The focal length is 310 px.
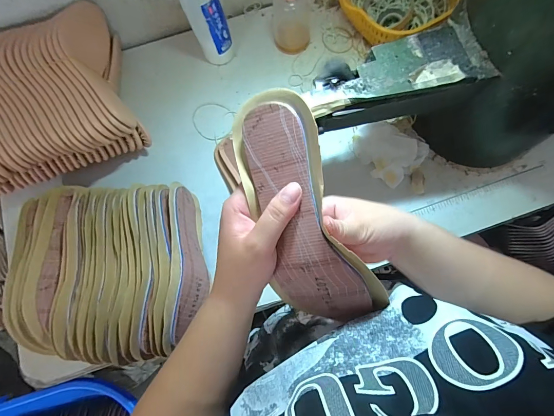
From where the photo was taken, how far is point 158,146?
0.541m

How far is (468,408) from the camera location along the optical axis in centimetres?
18.2

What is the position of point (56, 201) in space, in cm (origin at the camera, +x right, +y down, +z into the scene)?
(-32.4, -0.8, 48.2)

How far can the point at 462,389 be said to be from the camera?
189mm

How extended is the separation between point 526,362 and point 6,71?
0.644 metres

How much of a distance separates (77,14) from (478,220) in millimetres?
669

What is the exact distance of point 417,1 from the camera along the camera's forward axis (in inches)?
19.05

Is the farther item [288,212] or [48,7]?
[48,7]

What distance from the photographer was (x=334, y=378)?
0.733ft

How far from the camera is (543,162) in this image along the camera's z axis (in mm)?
472

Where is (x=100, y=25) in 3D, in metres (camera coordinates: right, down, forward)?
(-0.272, -0.282, 0.502)

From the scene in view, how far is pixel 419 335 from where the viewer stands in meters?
0.237

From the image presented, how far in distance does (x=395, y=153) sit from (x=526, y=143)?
190mm

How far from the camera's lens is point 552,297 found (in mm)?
289

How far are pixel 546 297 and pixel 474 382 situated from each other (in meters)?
0.176

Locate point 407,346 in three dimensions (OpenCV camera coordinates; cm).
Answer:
(10.5, 11.1, 23.7)

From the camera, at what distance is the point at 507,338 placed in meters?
0.204

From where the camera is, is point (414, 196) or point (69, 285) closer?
point (69, 285)

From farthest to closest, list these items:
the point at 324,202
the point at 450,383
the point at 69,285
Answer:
the point at 69,285
the point at 324,202
the point at 450,383

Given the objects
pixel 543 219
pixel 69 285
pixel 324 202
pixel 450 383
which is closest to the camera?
pixel 450 383

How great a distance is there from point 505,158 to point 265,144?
43.5 centimetres

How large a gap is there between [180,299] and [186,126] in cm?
29.6

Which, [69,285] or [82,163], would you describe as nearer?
[69,285]
